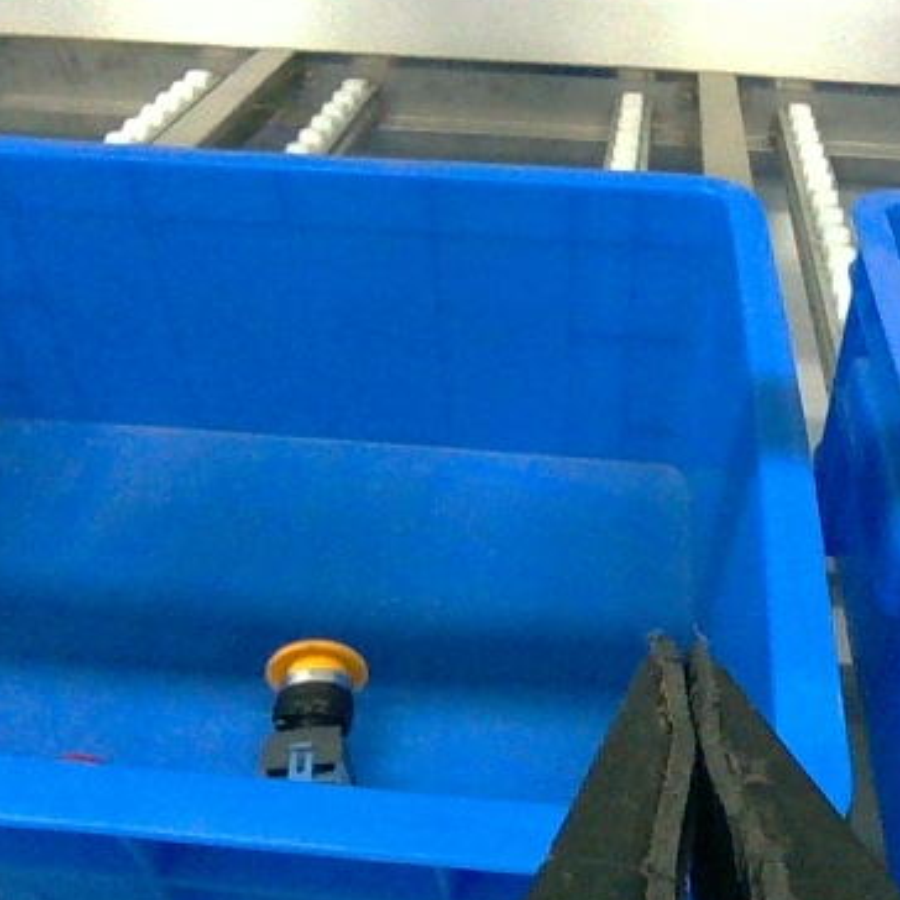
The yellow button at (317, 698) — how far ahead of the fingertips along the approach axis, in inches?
7.9 inches
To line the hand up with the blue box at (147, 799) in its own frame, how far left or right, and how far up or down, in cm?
left 9.6 centimeters, down 8.4 centimeters
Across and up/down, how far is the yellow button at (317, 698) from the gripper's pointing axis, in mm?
left 116 millimeters, down 199 millimeters
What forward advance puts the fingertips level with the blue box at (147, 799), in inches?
2.2 inches
